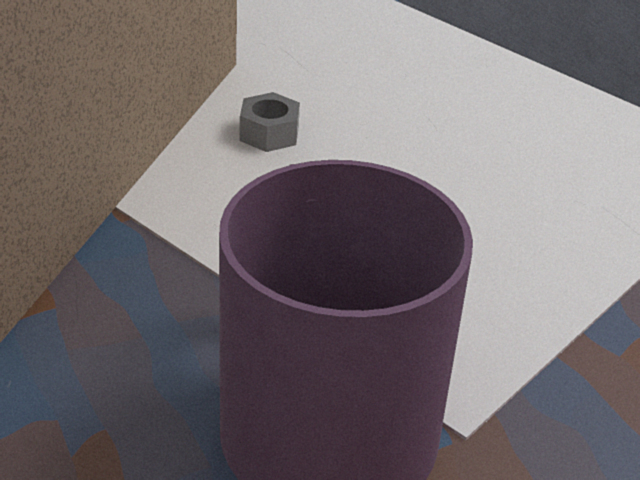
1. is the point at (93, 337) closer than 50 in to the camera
Yes
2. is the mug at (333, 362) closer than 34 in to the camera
Yes
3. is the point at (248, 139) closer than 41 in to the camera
Yes
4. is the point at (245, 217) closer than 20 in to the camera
Yes
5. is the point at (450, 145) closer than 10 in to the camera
No
